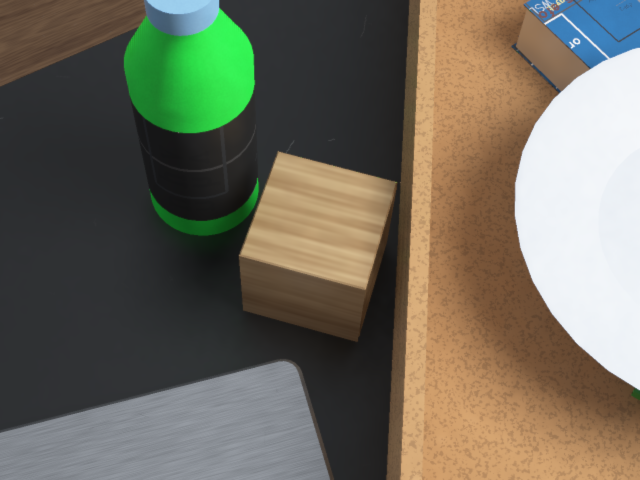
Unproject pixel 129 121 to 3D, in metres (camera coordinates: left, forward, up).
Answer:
(0.104, 0.575, 0.064)

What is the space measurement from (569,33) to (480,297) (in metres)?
0.153

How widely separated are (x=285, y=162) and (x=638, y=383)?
0.612ft

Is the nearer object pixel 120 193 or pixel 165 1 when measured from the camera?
pixel 165 1

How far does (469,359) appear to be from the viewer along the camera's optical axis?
0.510 m

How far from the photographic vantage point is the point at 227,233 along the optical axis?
0.543 m

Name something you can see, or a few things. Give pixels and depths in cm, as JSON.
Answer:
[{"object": "bottle", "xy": [195, 114], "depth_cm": 45.0}]

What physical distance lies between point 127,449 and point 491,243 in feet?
0.684

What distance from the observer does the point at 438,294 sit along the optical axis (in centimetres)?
52.6

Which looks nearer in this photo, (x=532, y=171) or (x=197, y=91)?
(x=197, y=91)

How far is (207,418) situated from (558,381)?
0.551ft

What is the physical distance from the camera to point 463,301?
0.525 m

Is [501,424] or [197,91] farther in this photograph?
[501,424]

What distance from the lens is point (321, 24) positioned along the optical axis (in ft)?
2.007

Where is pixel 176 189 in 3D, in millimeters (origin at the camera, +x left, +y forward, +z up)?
(69, 505, 24)

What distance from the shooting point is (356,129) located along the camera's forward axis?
0.577 metres

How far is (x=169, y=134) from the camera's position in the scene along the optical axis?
0.465 metres

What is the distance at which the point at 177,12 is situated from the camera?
41.4cm
